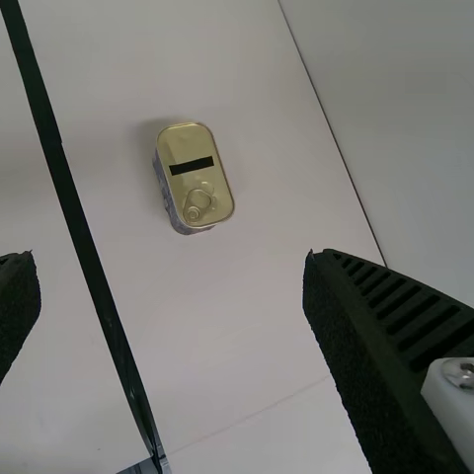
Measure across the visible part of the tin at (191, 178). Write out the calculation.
True size: about 10.4 cm
Endpoints: (173, 124), (208, 229)
Apparent size = sqrt((208 - 173)^2 + (229 - 124)^2) = 111 px
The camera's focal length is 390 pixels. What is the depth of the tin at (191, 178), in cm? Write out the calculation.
Distance from the camera = focal length * true size / apparent size = 390 * 10.4 / 111 = 36.5 cm
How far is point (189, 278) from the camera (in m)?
0.387
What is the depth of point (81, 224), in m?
0.371
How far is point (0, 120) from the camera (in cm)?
37.1
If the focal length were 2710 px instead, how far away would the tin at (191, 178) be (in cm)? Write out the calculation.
Distance from the camera = focal length * true size / apparent size = 2710 * 10.4 / 111 = 253.9 cm
